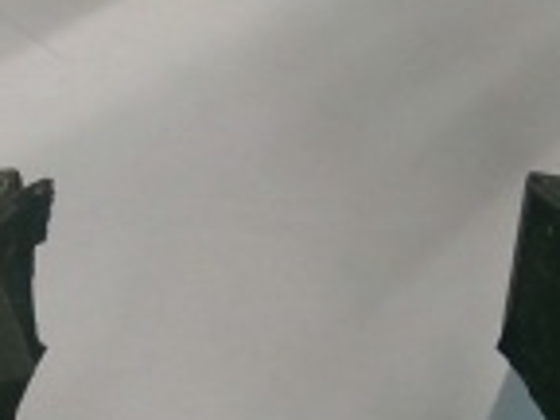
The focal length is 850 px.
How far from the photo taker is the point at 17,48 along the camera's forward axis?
270mm

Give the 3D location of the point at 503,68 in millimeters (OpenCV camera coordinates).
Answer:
(74, -47, 290)

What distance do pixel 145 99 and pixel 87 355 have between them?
9.2 cm

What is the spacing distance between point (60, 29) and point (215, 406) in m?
0.144

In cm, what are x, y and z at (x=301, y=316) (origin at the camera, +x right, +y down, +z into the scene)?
(0.5, 2.8, 21.8)

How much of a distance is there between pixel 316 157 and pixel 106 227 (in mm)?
67

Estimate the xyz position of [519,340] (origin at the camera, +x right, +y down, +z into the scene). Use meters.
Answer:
(0.031, 0.017, 0.113)

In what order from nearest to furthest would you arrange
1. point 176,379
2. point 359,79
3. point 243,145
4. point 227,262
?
point 176,379 → point 227,262 → point 243,145 → point 359,79

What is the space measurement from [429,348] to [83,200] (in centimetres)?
10.2

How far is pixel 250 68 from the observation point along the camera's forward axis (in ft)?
0.907

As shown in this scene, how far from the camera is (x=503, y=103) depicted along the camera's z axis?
27.9 centimetres

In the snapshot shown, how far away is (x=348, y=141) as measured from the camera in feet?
0.854

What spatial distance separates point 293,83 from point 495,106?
0.213ft

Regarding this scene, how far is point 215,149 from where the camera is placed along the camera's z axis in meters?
0.252

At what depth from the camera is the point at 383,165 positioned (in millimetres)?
256

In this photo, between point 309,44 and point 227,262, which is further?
point 309,44

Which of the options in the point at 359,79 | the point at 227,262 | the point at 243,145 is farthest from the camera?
the point at 359,79

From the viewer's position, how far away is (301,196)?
0.802 ft

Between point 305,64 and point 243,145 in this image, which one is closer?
point 243,145

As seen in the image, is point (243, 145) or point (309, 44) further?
point (309, 44)

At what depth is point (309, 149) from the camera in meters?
0.256

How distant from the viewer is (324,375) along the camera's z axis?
0.680ft

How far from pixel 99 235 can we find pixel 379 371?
0.271ft
